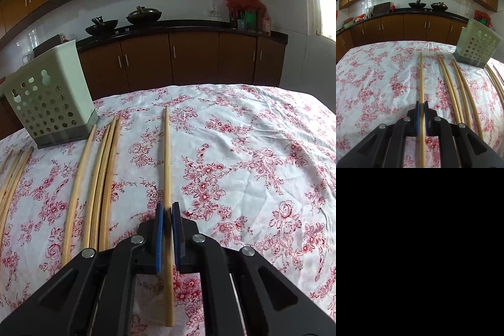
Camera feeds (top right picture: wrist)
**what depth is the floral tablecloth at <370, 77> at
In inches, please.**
around 6.3 inches

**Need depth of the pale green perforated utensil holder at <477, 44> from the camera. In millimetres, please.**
around 160 millimetres

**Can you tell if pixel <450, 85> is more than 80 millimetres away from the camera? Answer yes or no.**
yes

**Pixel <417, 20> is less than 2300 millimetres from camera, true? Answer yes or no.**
yes

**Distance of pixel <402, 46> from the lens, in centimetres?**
around 25.7 centimetres

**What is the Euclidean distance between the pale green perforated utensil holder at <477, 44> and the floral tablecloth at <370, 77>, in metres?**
around 0.294 metres

